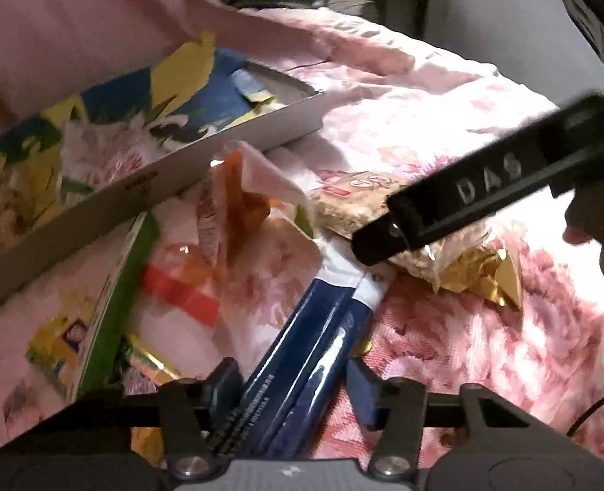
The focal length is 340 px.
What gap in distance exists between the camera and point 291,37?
0.387 m

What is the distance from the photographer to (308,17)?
1.332ft

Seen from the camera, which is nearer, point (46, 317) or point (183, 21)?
point (46, 317)

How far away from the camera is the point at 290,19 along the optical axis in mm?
394

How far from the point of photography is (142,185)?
0.691 ft

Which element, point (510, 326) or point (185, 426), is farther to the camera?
point (510, 326)

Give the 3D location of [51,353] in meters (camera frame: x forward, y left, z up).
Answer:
(0.146, 0.142, -0.057)

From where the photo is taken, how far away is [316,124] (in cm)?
29.2

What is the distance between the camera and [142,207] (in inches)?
8.69

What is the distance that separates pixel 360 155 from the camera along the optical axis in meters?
0.303

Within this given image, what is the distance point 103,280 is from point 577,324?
13.20 inches

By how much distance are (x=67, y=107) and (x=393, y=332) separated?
16.94 inches

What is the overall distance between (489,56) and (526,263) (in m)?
1.689

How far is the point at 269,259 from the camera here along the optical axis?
0.665ft

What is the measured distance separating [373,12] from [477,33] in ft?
4.193

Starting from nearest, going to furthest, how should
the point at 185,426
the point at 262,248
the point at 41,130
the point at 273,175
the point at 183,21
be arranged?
the point at 185,426 → the point at 273,175 → the point at 262,248 → the point at 41,130 → the point at 183,21

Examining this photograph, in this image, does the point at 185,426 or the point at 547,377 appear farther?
the point at 547,377

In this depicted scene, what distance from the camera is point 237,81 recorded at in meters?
0.343

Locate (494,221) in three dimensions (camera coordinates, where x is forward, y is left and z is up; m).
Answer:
(0.248, -0.159, 0.023)

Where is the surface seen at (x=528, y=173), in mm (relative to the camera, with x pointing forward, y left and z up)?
(101, -82, 28)

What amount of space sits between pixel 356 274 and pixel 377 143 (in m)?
0.171

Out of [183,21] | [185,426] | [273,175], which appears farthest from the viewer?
[183,21]

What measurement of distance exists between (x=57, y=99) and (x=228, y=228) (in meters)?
0.342
